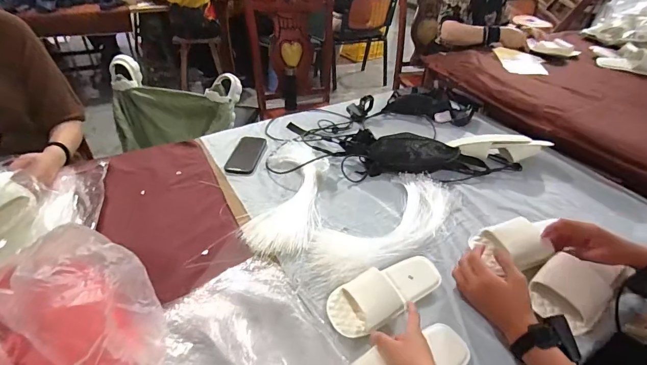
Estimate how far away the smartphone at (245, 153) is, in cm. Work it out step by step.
Opposite edges: (256, 137), (236, 174)
True size parallel to the image plane ≈ 12.2 cm
Size in pixels = √((256 − 236)² + (174 − 137)²) = 42 px
Focal length ≈ 350 px
Depth = focal length × true size ÷ size in pixels = 350 × 12.2 ÷ 42 = 101.7 cm
